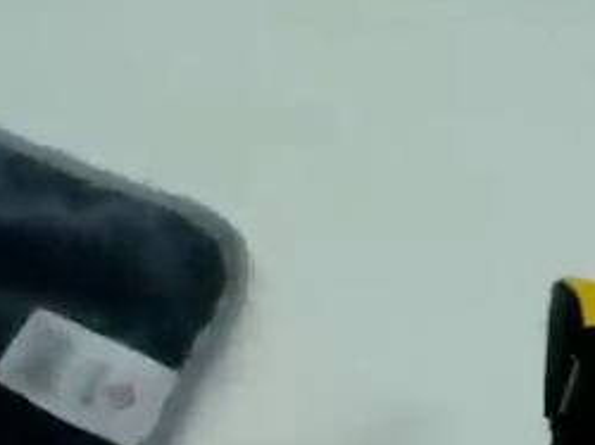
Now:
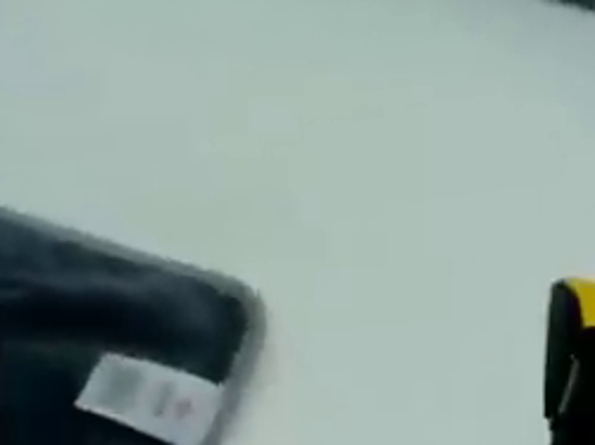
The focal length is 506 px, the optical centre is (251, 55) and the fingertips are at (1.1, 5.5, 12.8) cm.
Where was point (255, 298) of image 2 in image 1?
[237, 240]
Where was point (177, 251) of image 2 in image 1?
[151, 169]
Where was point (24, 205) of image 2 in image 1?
out of view
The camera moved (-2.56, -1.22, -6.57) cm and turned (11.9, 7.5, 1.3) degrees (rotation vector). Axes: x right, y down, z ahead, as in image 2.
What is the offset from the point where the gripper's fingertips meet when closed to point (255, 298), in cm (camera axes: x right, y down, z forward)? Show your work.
In image 1: (237, 240)
Lens distortion: too large to triangulate
Estimated depth ≈ 22.0 cm
Right of the camera ≈ 0.2 cm
Down from the camera ≈ 11.5 cm
Offset = (right, down, depth) − fingertips = (0.2, 11.5, 22.0) − (1.1, 5.5, 12.8) = (-0.9, 6.0, 9.2) cm
Between the fingers? no
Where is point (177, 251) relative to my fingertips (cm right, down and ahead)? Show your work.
In image 1: (151, 169)
Lens distortion: large, but it mostly cancels out here
Without the rotation = (151, 169) rotated by (-11.9, -7.5, -1.3) degrees = (73, 297)
Parallax in x = 73 − 177 = -104 px
Pixels from centre = 73 − 251 = -178 px
Depth = (focal length × move right − pixels from centre × move ahead) ÷ parallax = (506 × (-2.56) − (-178) × (-6.57)) ÷ (-104) = (-1295.36 − 1169.46) ÷ (-104) = -2464.82 ÷ (-104) = 23.7 cm
Right of the camera ≈ -3.7 cm
Down from the camera ≈ 9.8 cm
Offset = (right, down, depth) − fingertips = (-3.7, 9.8, 23.7) − (1.1, 5.5, 12.8) = (-4.8, 4.3, 10.9) cm
Between the fingers? no
